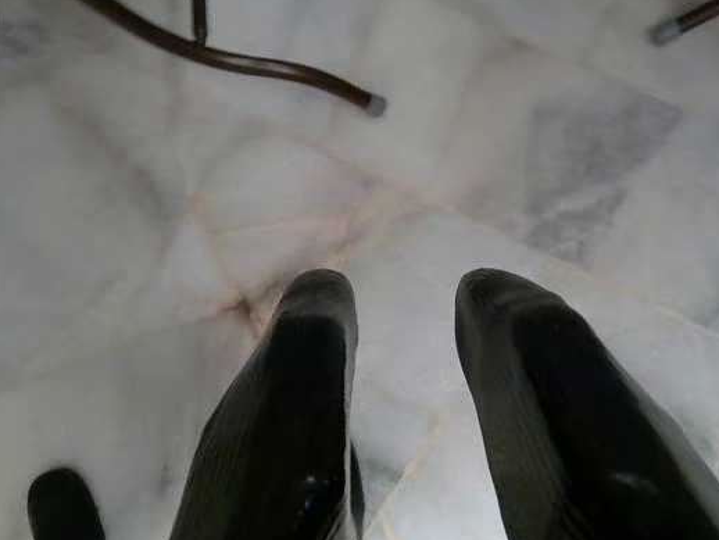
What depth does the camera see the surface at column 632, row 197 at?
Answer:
It's 70.0 centimetres away.
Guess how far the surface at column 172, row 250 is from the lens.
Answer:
Close to 68.9 centimetres.
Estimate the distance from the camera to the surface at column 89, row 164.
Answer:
Close to 74.4 centimetres.
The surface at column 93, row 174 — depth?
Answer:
73.6 centimetres.
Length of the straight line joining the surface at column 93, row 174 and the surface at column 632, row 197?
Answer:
Somewhere around 70.8 centimetres.
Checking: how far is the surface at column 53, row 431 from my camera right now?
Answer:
Looks like 64.3 centimetres.
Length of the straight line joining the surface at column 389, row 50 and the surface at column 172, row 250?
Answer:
Roughly 40.8 centimetres in a straight line.
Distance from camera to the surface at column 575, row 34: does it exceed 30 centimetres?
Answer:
yes
